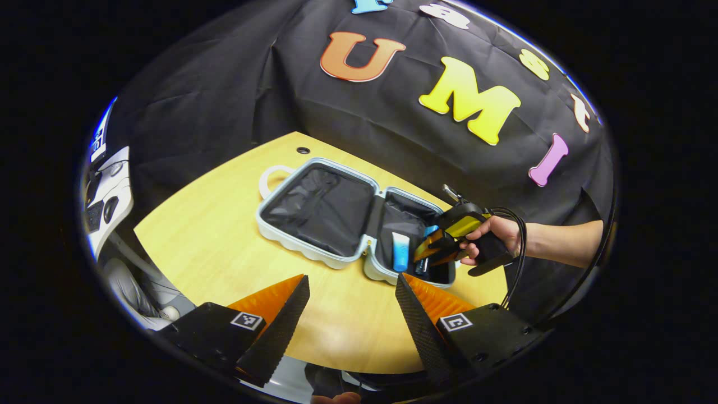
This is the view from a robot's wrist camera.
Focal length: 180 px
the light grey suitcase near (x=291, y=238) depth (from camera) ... 29.2 cm.
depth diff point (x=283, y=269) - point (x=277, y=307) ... 20.5 cm.
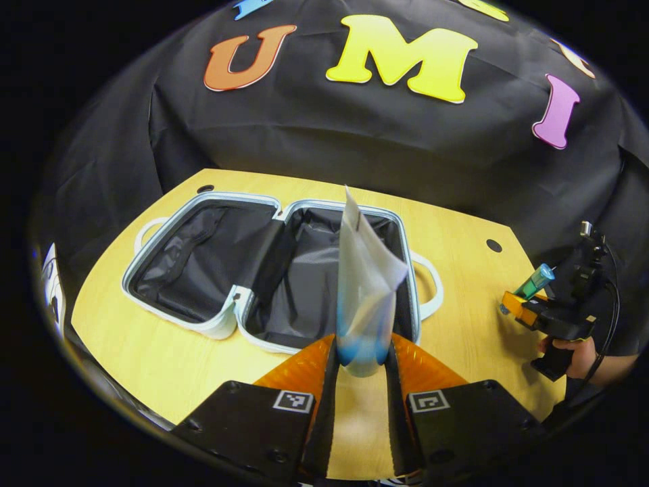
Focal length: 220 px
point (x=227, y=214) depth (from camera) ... 40.9 cm.
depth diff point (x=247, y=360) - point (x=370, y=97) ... -14.9 cm.
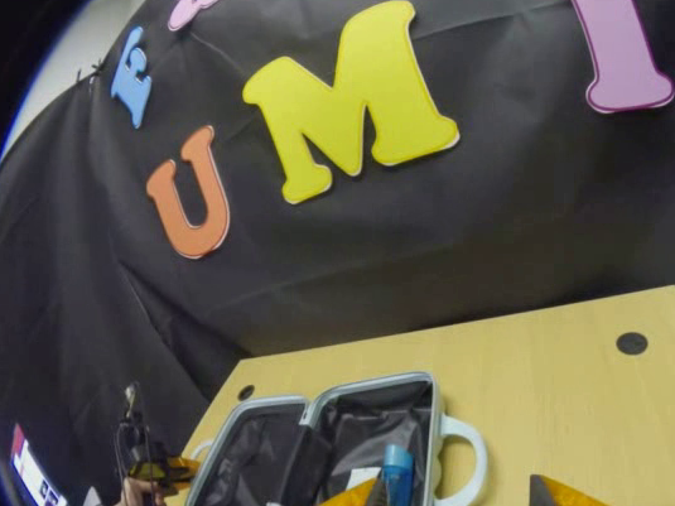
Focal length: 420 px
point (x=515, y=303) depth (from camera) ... 79.3 cm.
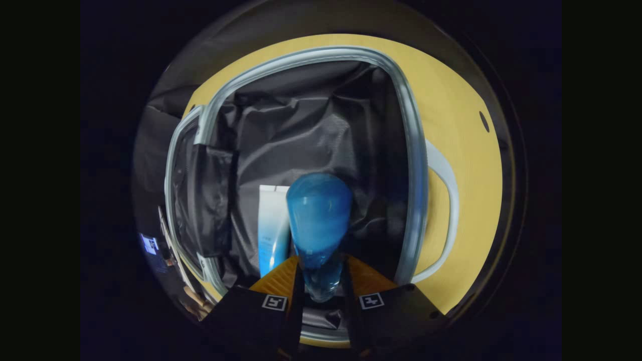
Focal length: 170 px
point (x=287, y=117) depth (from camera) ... 19.2 cm.
